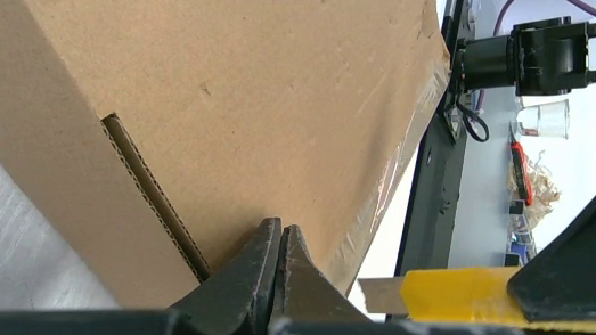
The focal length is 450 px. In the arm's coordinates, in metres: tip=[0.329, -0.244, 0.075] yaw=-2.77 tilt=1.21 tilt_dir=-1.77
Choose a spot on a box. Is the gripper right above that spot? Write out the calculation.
Box: pixel (181, 73)
Going straight down, the gripper lands at: (256, 231)
Error right in the picture ≈ -0.034 m
Error up in the picture ≈ 0.048 m
Picture right, in the arm's axes = (cos(yaw), sin(yaw)) = (cos(-2.77), sin(-2.77)) = (-0.932, -0.363)
Picture up, in the arm's axes = (-sin(yaw), cos(yaw)) = (0.363, -0.932)
Move = error right * picture right + error up * picture up = -0.034 * (-0.932, -0.363) + 0.048 * (0.363, -0.932) = (0.049, -0.032) m
New position = tip + move = (0.329, -0.244) + (0.049, -0.032) = (0.378, -0.276) m
Distance to move = sqrt(0.049^2 + (-0.032)^2) = 0.059 m
Lined up (within 0.02 m)? 0.059 >= 0.02, so no
